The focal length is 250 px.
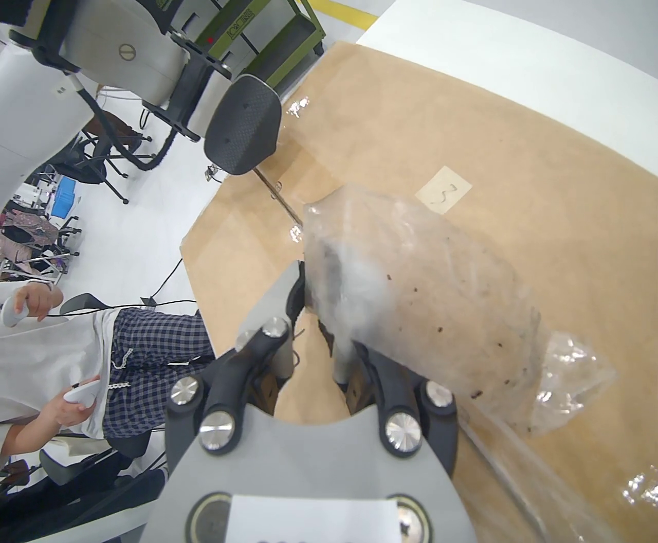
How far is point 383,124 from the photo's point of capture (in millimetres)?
150

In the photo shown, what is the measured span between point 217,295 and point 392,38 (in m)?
0.426

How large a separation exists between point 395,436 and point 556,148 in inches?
4.98

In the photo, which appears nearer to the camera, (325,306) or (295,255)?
(325,306)

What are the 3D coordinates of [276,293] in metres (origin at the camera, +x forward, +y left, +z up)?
(0.106, 0.019, -0.013)

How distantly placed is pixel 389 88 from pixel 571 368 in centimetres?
17.2

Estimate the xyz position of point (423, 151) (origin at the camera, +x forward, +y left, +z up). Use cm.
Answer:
(12.9, -5.5, 6.0)

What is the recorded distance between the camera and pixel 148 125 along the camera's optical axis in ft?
8.594

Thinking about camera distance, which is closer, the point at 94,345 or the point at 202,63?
the point at 202,63

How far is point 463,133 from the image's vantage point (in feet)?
0.388

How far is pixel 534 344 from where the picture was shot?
0.258 feet

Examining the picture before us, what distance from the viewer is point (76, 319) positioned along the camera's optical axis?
27.97 inches

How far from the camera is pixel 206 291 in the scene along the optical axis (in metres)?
0.217

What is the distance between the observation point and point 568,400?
7.6 centimetres

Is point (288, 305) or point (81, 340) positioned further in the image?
point (81, 340)

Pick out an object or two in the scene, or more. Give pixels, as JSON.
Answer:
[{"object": "clear tape", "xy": [412, 309]}]

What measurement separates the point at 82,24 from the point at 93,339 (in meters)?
0.871

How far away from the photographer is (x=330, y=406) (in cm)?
12.7
